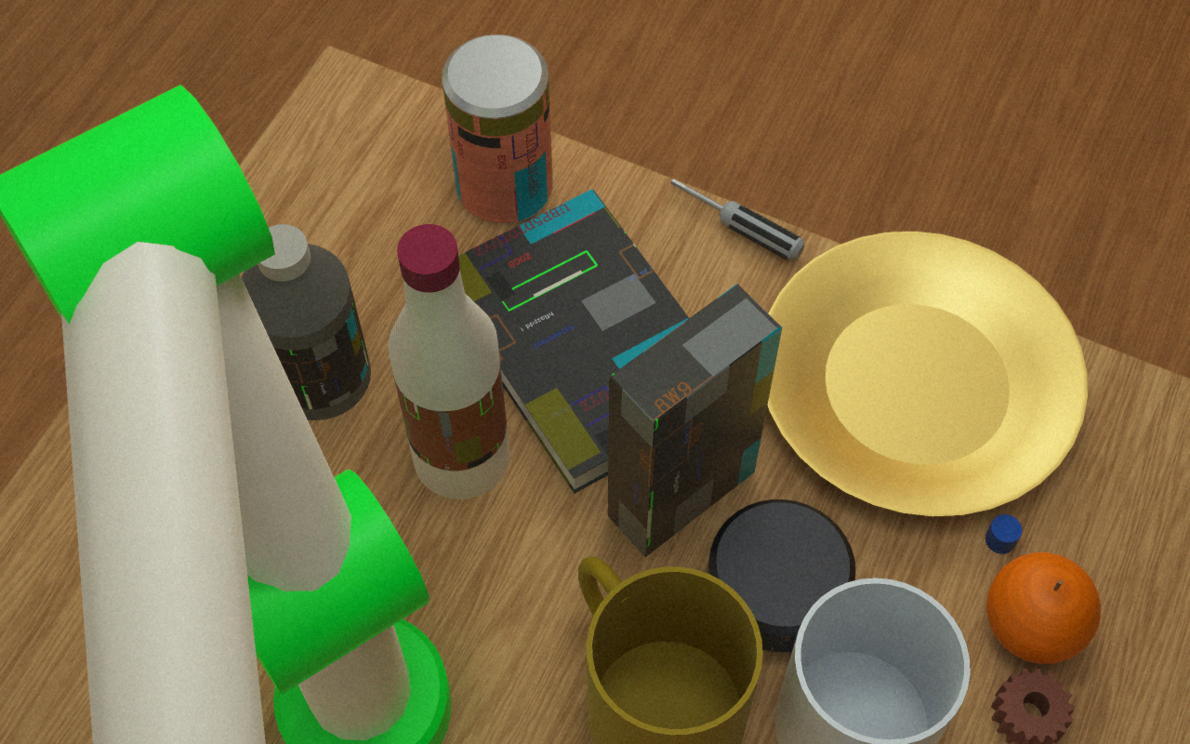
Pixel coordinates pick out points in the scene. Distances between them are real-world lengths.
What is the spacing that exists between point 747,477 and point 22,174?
1.739 ft

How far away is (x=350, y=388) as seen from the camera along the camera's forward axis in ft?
3.306

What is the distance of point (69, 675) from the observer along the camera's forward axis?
94.0 centimetres

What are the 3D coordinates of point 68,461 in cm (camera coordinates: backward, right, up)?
(-100.8, -32.7, -5.6)

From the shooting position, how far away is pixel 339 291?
94.1cm

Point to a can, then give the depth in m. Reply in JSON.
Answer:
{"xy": [781, 564], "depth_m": 0.936}

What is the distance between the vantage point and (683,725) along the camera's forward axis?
0.921 m

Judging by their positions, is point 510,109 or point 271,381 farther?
point 510,109

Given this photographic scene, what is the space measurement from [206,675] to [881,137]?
4.900ft

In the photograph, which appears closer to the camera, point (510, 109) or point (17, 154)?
point (510, 109)

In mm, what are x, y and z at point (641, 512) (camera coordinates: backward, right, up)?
(-929, 26, -81)

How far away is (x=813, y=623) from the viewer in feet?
2.834

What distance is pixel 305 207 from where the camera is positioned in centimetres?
110.1

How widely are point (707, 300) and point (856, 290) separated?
0.318 ft

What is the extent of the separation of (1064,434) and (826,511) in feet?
0.500

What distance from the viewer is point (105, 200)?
0.576 metres

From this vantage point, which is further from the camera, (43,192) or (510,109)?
(510,109)

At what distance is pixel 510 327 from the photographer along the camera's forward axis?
102.9 centimetres
